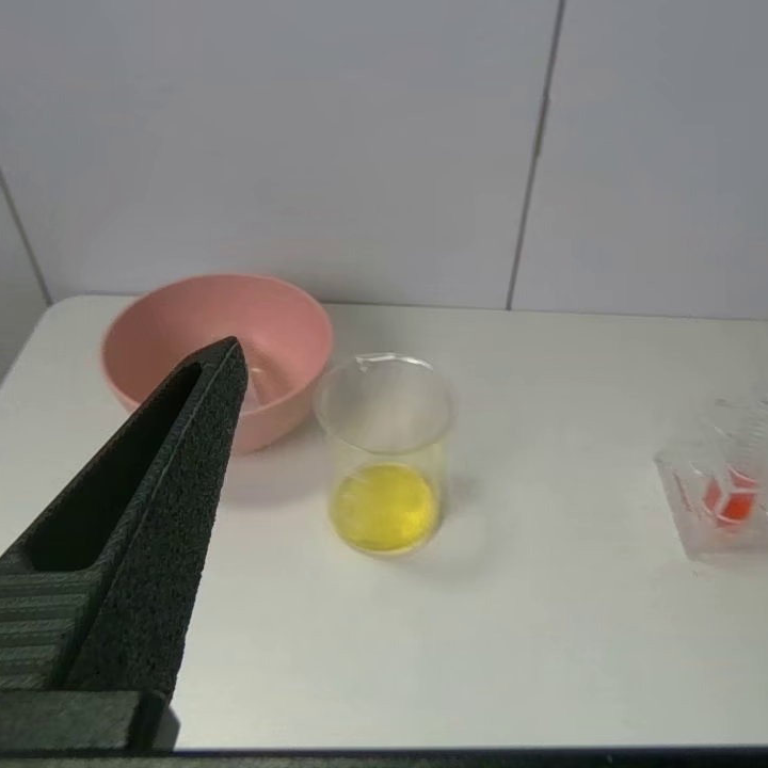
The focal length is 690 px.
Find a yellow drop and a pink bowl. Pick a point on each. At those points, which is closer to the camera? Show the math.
Yellow drop: at (383, 510), depth ≈ 42.7 cm
Pink bowl: at (207, 307), depth ≈ 51.4 cm
Compare the depths: 42.7 < 51.4
Closer: yellow drop
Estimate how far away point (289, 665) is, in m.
0.393
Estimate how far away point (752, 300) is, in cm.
64.5
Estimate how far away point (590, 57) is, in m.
0.477
